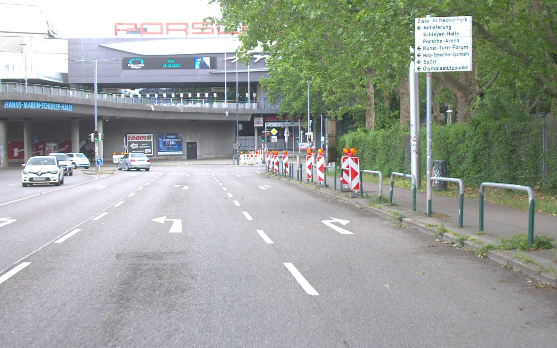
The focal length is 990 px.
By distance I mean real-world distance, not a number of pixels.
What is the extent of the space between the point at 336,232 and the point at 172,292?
8717 mm

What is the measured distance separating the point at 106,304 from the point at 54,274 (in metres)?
2.49

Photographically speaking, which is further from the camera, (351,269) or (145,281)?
(351,269)

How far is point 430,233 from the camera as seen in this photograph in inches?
762

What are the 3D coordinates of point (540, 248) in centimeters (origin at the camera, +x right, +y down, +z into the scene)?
(373, 110, 1406)

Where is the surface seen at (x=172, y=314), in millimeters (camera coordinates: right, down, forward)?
(-963, 1330, 9214)

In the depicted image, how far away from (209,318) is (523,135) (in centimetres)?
2046

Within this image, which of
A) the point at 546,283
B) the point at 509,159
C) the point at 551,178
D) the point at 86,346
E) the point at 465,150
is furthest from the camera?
the point at 465,150

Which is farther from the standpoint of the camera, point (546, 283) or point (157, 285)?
point (546, 283)

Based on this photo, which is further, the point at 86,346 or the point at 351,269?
the point at 351,269

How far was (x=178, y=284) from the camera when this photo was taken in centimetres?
1129

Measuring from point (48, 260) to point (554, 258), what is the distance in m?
6.85

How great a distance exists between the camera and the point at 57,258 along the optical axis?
45.2ft

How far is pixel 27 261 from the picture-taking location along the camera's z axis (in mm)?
13615

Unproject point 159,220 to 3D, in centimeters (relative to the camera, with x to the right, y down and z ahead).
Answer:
(-258, 110, 2189)

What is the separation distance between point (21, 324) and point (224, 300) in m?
2.27

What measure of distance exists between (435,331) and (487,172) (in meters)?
23.1

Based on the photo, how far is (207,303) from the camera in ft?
32.7

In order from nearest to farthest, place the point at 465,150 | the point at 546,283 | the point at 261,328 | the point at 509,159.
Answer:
the point at 261,328
the point at 546,283
the point at 509,159
the point at 465,150

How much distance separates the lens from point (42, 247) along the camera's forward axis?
15479 millimetres

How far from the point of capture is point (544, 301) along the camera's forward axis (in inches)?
413

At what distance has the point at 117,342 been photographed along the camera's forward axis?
7.82 metres

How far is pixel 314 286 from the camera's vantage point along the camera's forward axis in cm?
1121
